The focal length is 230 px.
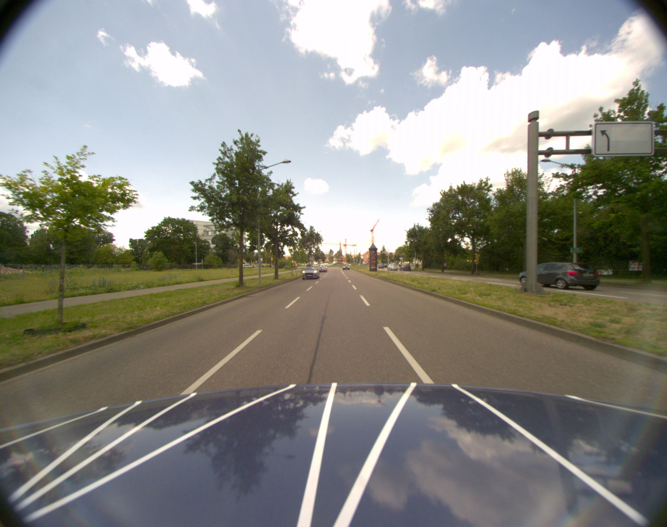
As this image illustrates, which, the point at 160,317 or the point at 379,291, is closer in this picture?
the point at 160,317

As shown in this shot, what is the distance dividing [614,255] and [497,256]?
13175mm

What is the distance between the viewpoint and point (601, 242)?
2247 centimetres

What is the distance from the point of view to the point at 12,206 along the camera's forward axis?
483cm

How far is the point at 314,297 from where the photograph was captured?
12.3 m

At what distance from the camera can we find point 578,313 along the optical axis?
21.3ft

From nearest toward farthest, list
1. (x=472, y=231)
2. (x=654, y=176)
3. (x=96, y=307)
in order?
1. (x=96, y=307)
2. (x=654, y=176)
3. (x=472, y=231)

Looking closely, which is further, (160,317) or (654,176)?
(654,176)

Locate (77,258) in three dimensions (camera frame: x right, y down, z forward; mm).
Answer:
(-70734, -2127, 64491)

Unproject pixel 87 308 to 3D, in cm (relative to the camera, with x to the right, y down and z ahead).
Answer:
(-955, 165, 904)

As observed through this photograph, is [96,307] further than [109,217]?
Yes

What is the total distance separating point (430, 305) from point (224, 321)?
730 centimetres

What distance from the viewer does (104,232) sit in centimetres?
610

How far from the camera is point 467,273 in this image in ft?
125

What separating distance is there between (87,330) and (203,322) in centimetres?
258

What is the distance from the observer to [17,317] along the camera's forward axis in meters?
7.94

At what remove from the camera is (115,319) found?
7.31m

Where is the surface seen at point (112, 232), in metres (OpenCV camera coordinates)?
(-5.88, -0.88, 6.19)

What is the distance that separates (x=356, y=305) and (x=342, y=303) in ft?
2.26

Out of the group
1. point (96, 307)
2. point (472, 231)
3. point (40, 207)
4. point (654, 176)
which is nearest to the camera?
point (40, 207)

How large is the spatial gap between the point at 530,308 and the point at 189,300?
13.8 metres

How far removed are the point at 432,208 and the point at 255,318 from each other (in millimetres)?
34011

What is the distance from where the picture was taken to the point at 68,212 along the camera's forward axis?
5.22 meters
